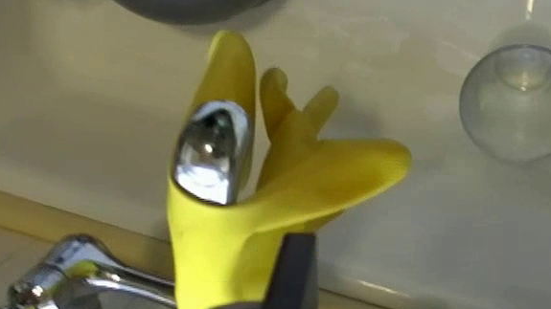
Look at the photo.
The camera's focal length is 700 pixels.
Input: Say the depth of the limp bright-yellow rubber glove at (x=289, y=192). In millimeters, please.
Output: 335 mm
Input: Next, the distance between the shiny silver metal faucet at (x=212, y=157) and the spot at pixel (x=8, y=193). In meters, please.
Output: 0.396 m
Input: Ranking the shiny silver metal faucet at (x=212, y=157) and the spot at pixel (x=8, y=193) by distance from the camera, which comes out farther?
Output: The spot at pixel (x=8, y=193)
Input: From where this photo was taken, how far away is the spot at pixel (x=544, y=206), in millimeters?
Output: 622 mm
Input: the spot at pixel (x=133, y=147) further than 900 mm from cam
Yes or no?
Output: No
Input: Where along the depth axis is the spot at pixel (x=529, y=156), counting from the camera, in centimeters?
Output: 48.7 cm
